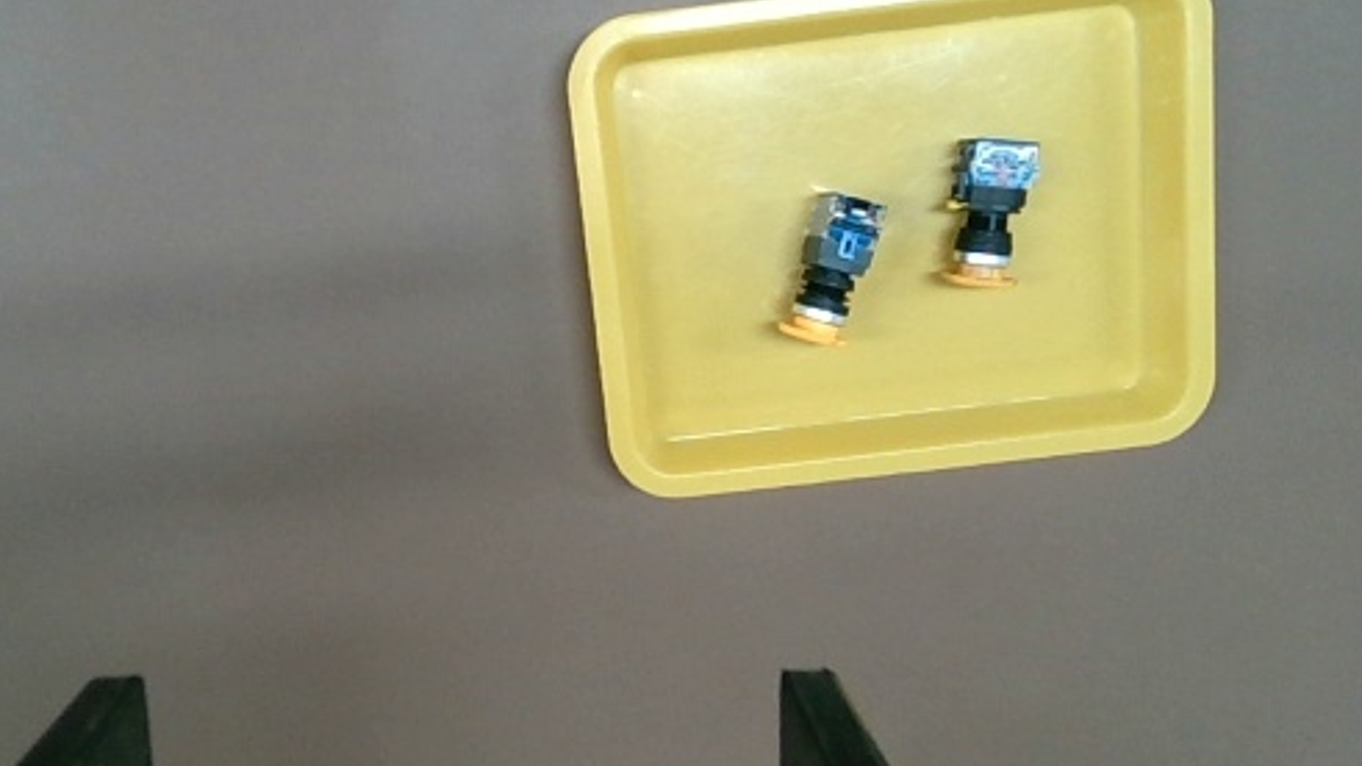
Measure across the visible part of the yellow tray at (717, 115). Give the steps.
True size ≈ 33.5 cm
Edge pixels: (588, 262), (1211, 190)
Size in the image = sqrt((1211 - 588)^2 + (262 - 190)^2) = 627 px
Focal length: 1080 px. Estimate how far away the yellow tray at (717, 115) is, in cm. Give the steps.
Distance from the camera = focal length * true size / size in the image = 1080 * 33.5 / 627 = 57.7 cm
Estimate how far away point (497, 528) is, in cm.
63.8
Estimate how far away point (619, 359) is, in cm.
59.2
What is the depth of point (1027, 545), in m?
0.631
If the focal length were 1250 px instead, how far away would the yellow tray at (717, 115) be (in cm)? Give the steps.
Distance from the camera = focal length * true size / size in the image = 1250 * 33.5 / 627 = 66.8 cm
